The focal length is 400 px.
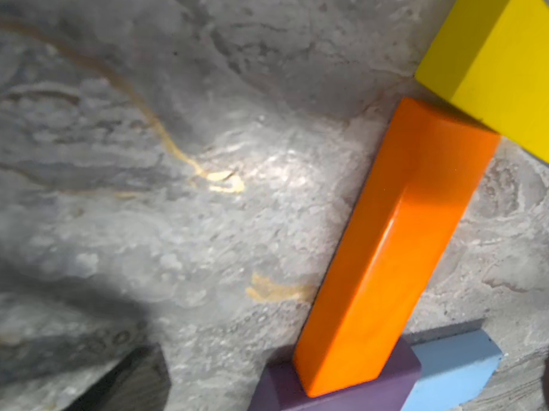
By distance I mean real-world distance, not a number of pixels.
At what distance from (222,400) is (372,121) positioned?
0.313 ft

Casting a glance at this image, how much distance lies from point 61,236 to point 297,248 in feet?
0.177

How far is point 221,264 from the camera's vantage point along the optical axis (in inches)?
4.23

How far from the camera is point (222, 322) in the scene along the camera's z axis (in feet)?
0.392

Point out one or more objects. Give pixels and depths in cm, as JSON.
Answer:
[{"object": "orange block", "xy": [394, 240], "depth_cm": 10.6}]

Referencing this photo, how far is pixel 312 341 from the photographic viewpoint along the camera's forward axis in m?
0.131

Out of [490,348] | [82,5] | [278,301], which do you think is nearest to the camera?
[82,5]

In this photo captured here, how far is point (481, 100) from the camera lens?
0.087 m

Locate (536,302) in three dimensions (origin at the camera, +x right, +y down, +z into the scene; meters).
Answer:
(0.143, 0.050, 0.204)

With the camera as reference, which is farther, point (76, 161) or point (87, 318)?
point (87, 318)

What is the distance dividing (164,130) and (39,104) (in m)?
0.019

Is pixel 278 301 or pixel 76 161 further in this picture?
pixel 278 301

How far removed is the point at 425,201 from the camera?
0.102 m

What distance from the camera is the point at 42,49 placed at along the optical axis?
6.8cm

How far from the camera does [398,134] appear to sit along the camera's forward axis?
98 mm

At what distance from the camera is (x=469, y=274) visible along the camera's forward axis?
15.9 cm

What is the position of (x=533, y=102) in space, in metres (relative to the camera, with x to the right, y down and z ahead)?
(0.069, -0.025, 0.094)

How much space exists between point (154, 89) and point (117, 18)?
1.3 cm
